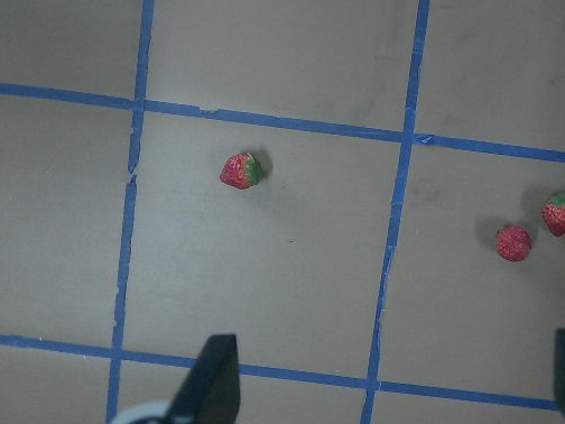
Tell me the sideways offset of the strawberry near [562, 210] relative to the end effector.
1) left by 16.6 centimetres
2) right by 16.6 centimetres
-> 2
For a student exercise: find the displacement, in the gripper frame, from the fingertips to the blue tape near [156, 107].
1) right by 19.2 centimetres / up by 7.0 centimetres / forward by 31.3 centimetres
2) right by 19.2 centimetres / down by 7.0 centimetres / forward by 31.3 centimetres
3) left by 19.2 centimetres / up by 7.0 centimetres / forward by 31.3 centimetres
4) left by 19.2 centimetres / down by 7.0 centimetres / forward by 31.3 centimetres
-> 3
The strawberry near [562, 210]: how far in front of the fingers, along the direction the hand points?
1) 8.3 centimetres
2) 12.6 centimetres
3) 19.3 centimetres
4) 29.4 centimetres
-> 4
